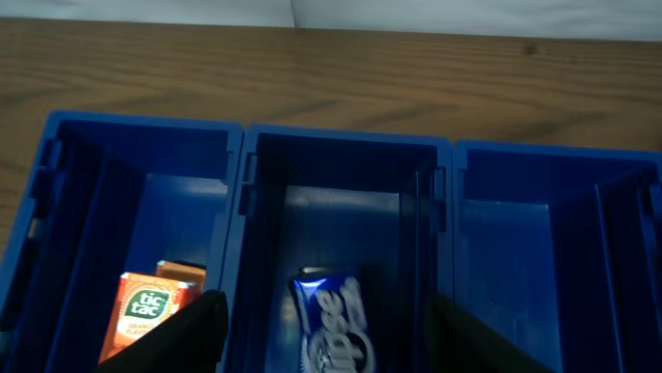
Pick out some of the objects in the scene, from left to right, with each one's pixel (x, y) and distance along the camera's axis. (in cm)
1. blue plastic bin: [106, 197], 19.1 cm
2. orange tic tac box: [143, 302], 17.3 cm
3. blue candy package: [336, 339], 16.8 cm
4. blue plastic bin: [377, 204], 22.9 cm
5. blue plastic bin: [557, 251], 21.6 cm

